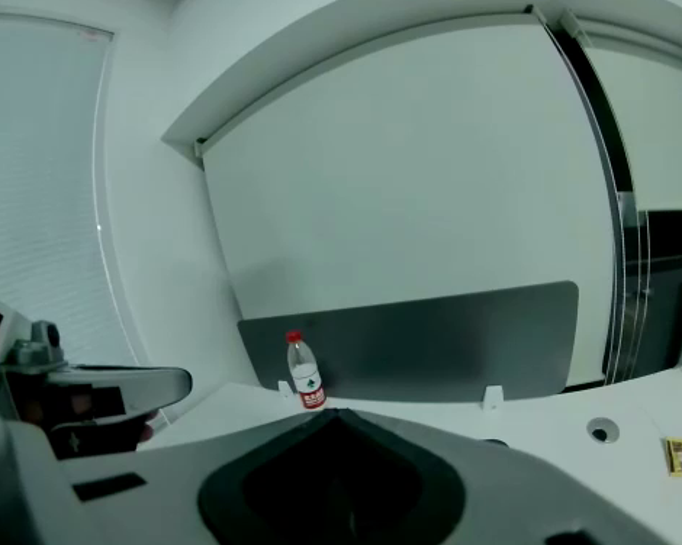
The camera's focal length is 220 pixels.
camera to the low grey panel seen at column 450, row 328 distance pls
approximately 37.1 cm

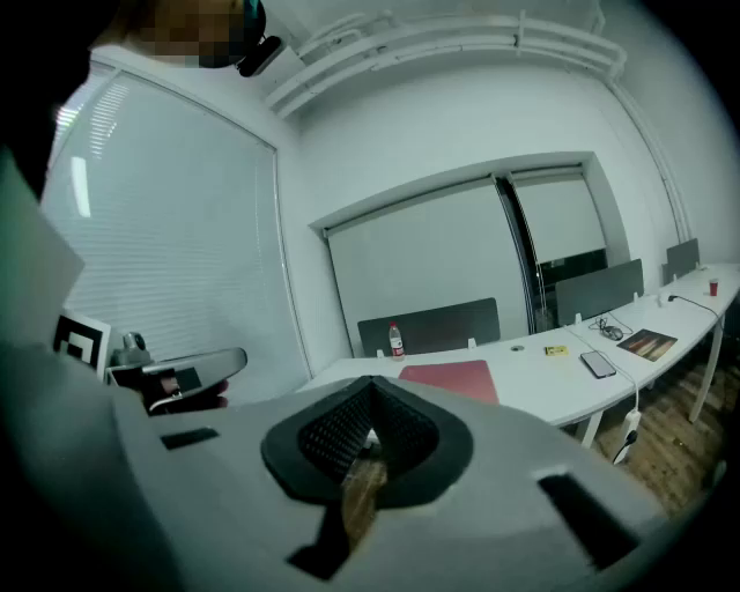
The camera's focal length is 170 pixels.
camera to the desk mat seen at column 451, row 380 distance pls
approximately 62.1 cm

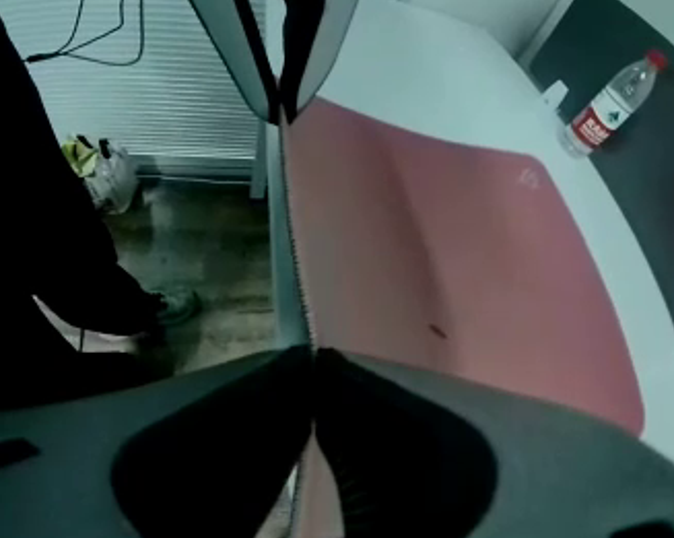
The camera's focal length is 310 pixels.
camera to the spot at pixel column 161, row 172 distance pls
approximately 104.8 cm

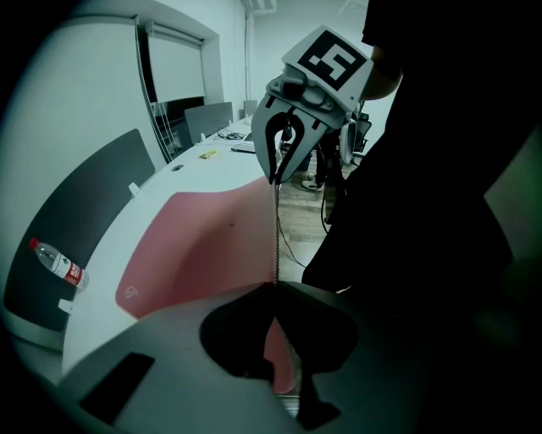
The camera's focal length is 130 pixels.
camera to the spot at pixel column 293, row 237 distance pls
approximately 120.9 cm

